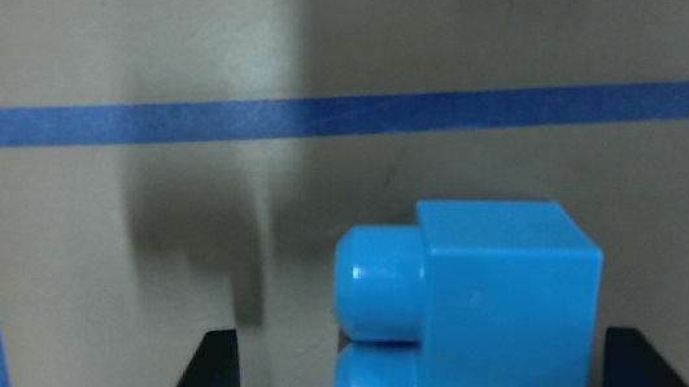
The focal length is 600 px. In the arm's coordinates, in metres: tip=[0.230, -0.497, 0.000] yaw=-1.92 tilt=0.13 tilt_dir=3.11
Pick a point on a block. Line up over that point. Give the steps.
Block: pixel (478, 326)
Spot straight below the gripper: (423, 335)
Error right in the picture ≈ 0.008 m
Error up in the picture ≈ 0.022 m
Picture right, in the arm's axes = (cos(yaw), sin(yaw)) = (cos(-1.92), sin(-1.92)) = (-0.342, -0.940)
Picture up, in the arm's axes = (-sin(yaw), cos(yaw)) = (0.940, -0.342)
Move = error right × picture right + error up × picture up = 0.008 × (-0.342, -0.940) + 0.022 × (0.940, -0.342) = (0.018, -0.015) m
New position = tip + move = (0.230, -0.497) + (0.018, -0.015) = (0.248, -0.512) m
Distance to move = √(0.018² + (-0.015)²) = 0.023 m
Already lined up (within 0.02 m)? 0.023 ≥ 0.02, so no
